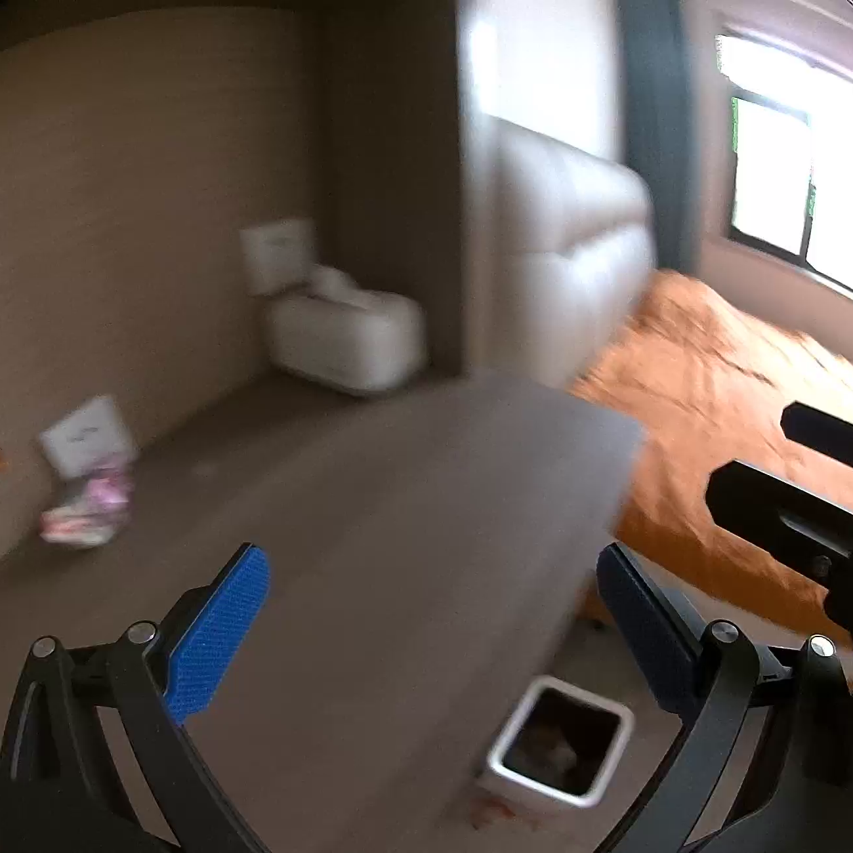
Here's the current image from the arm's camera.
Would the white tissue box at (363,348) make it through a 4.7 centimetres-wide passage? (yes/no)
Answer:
no
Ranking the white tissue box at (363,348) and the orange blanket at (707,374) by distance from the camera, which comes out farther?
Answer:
the orange blanket
